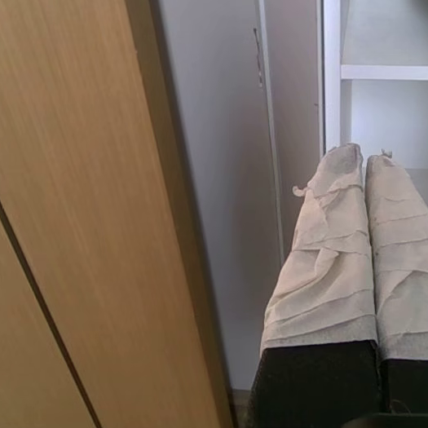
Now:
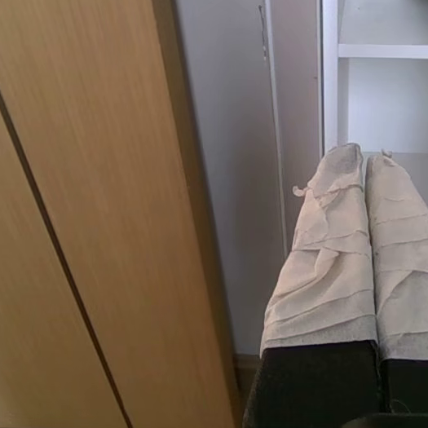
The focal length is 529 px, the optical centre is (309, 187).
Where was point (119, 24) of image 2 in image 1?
[95, 53]
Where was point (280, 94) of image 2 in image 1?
[278, 122]
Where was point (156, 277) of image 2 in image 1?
[143, 321]
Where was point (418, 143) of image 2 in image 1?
[424, 160]
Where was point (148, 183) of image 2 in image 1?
[132, 223]
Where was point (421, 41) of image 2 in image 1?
out of view
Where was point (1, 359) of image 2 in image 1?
out of view
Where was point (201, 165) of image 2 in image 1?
[193, 197]
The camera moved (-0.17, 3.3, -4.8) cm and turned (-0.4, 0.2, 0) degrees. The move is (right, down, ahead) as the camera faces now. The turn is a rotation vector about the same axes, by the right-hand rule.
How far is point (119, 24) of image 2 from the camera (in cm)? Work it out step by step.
Same point in image 1: (95, 53)
Lens distortion: small
Corrected for the turn = (95, 53) rotated by (0.4, -0.2, 0) degrees = (92, 49)
Shift in x = 92 - 119 = -27 px
Pixels from centre = 92 - 309 = -217 px
Depth = (focal length * move right - pixels from centre * move ahead) / shift = (529 * (-0.17) - (-217) * (-4.8)) / (-27) = (-89.93 - 1041.6) / (-27) = -1131.53 / (-27) = 41.9 cm
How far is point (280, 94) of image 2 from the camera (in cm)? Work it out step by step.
Same point in image 1: (278, 122)
Lens distortion: small
Corrected for the turn = (278, 122) rotated by (0.4, -0.2, 0) degrees = (276, 118)
Shift in y = 118 - 94 = 24 px
Pixels from centre = 118 - 187 = -69 px
Depth = (focal length * move down - pixels from centre * move ahead) / shift = (529 * 3.3 - (-69) * (-4.8)) / 24 = (1745.7 - 331.2) / 24 = 1414.5 / 24 = 58.9 cm
